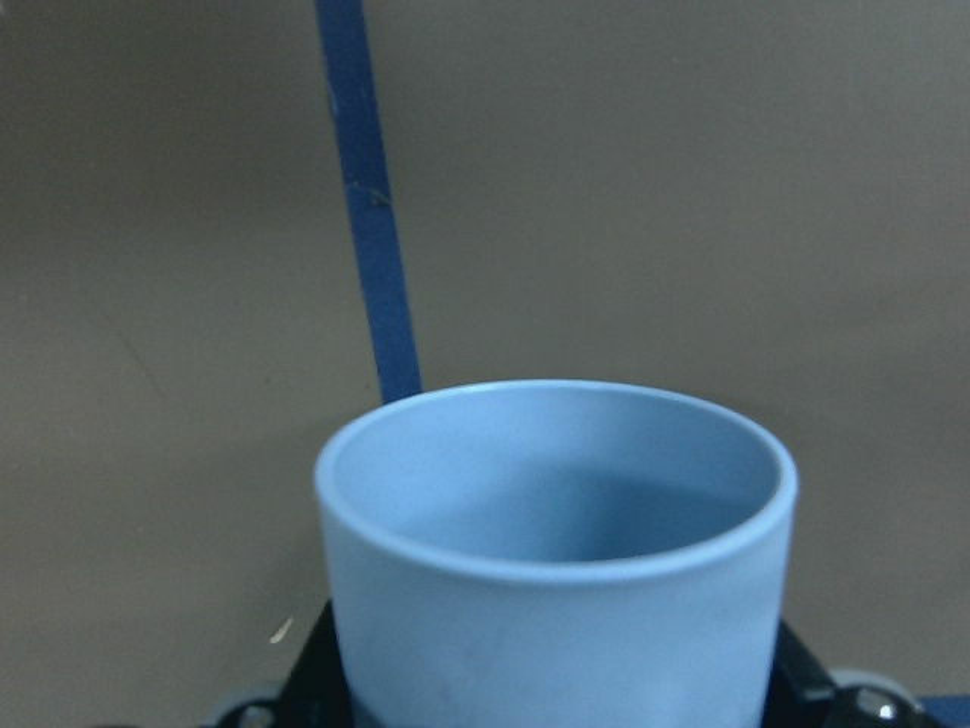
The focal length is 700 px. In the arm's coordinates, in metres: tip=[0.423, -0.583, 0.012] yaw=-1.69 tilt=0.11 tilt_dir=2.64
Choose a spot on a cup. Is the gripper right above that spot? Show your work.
Cup: pixel (556, 552)
Where the gripper would land: (538, 580)
Gap right in the picture ≈ 0.003 m
Gap up in the picture ≈ 0.014 m
Picture right, in the arm's axes = (cos(yaw), sin(yaw)) = (cos(-1.69), sin(-1.69)) = (-0.119, -0.993)
Picture up, in the arm's axes = (-sin(yaw), cos(yaw)) = (0.993, -0.119)
Move = gap right * picture right + gap up * picture up = 0.003 * (-0.119, -0.993) + 0.014 * (0.993, -0.119) = (0.014, -0.005) m
Target = tip + move = (0.423, -0.583) + (0.014, -0.005) = (0.437, -0.588) m
Length of the move = sqrt(0.014^2 + (-0.005)^2) = 0.015 m
Lined up (within 0.02 m)? 0.015 < 0.02, so yes
